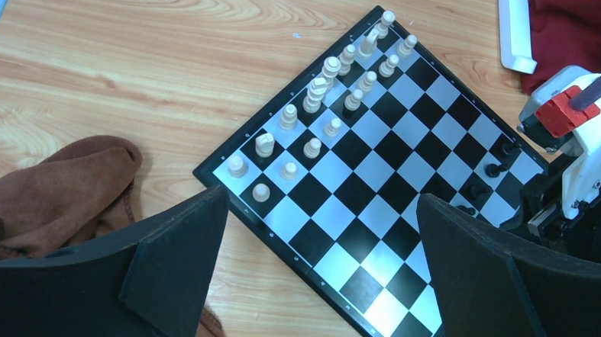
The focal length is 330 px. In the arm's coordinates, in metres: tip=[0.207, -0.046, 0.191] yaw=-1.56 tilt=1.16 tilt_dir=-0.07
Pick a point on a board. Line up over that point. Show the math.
Board: at (376, 169)
Going straight down, the gripper lands at: (290, 224)
Error right in the picture ≈ 0.085 m
Error up in the picture ≈ 0.057 m
Picture right, in the arm's axes = (cos(yaw), sin(yaw)) = (cos(-1.56), sin(-1.56)) = (0.011, -1.000)
Picture up, in the arm's axes = (-sin(yaw), cos(yaw)) = (1.000, 0.011)
Move = error right · picture right + error up · picture up = 0.085 · (0.011, -1.000) + 0.057 · (1.000, 0.011) = (0.058, -0.084) m
Target = tip + move = (0.207, -0.046) + (0.058, -0.084) = (0.265, -0.130) m
Distance to move = √(0.058² + (-0.084)²) = 0.102 m
Lined up before moving (within 0.02 m)? 0.102 ≥ 0.02, so no
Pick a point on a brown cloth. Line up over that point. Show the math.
Brown cloth: at (63, 192)
Going straight down, the gripper lands at: (290, 224)
Error right in the picture ≈ -0.187 m
Error up in the picture ≈ 0.018 m
Picture right, in the arm's axes = (cos(yaw), sin(yaw)) = (cos(-1.56), sin(-1.56)) = (0.011, -1.000)
Picture up, in the arm's axes = (-sin(yaw), cos(yaw)) = (1.000, 0.011)
Move = error right · picture right + error up · picture up = -0.187 · (0.011, -1.000) + 0.018 · (1.000, 0.011) = (0.016, 0.187) m
Target = tip + move = (0.207, -0.046) + (0.016, 0.187) = (0.223, 0.141) m
Distance to move = √(0.016² + 0.187²) = 0.188 m
Lined up before moving (within 0.02 m)? 0.188 ≥ 0.02, so no
